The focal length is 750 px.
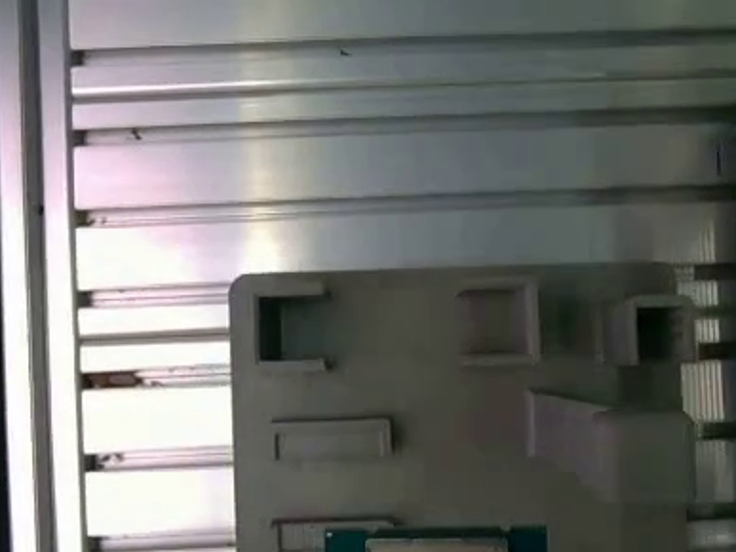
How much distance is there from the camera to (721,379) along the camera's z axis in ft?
1.194

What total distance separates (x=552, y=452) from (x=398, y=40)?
0.213 meters

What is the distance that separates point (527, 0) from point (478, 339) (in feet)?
0.562

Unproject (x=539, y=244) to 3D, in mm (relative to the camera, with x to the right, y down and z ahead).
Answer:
(84, -15, 370)

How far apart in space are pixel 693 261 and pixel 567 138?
3.45 inches

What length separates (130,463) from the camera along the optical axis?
0.365m

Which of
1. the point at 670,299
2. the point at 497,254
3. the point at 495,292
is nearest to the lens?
the point at 670,299

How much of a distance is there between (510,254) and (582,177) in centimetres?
5.3

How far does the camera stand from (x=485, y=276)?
363mm

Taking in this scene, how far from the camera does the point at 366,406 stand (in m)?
0.358

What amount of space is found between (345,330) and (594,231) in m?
0.132

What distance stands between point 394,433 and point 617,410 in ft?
0.464

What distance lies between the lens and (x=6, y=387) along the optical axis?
36.6 cm

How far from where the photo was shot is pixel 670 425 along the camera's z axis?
0.220m

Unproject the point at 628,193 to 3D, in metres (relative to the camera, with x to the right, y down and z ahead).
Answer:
(0.130, -0.041, 0.375)

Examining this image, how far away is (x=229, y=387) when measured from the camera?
14.36 inches

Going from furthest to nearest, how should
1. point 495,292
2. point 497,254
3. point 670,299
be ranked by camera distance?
point 497,254 → point 495,292 → point 670,299

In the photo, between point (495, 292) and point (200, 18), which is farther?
point (200, 18)

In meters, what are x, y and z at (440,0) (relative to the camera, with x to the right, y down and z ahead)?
(0.036, -0.136, 0.383)

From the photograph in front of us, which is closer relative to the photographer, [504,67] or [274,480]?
[274,480]

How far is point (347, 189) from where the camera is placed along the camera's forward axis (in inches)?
14.71

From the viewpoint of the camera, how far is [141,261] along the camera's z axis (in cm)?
37.2
